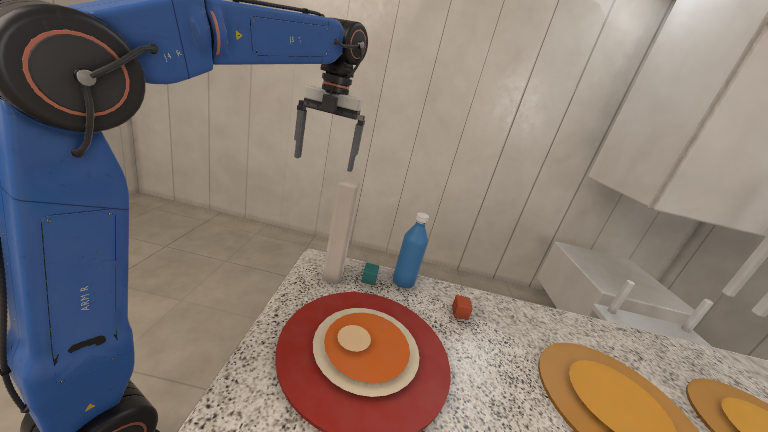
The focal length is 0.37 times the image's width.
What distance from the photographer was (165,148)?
2.33 metres

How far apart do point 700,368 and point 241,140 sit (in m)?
2.58

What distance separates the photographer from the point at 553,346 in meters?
0.77

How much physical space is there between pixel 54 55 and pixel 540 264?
2.66m

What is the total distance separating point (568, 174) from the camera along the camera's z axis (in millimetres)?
2108

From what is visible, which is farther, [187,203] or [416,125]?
[187,203]

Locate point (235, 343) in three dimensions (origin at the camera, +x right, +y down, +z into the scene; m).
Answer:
(-0.691, 0.594, 1.410)

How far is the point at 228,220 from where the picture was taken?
239.4cm

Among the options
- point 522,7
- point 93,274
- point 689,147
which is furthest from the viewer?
point 522,7

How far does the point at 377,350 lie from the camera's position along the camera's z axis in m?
0.62

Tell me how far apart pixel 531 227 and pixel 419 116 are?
117.8 centimetres

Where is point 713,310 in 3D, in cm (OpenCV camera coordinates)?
(210.4, 60.4, 193.3)

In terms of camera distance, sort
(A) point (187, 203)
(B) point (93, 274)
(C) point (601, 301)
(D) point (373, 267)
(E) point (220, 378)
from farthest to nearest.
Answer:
1. (A) point (187, 203)
2. (C) point (601, 301)
3. (D) point (373, 267)
4. (E) point (220, 378)
5. (B) point (93, 274)

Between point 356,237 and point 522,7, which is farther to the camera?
point 356,237

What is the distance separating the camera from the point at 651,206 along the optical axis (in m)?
1.41

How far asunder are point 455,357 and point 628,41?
216.8cm

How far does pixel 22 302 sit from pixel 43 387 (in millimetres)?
126

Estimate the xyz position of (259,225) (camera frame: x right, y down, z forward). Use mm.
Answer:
(-999, 76, 2429)

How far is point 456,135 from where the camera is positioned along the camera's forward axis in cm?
208.2

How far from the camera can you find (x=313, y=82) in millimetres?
2043

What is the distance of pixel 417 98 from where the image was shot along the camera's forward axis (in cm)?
201.7

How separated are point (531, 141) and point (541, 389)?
1.78m

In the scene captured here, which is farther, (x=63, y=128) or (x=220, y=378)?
(x=220, y=378)
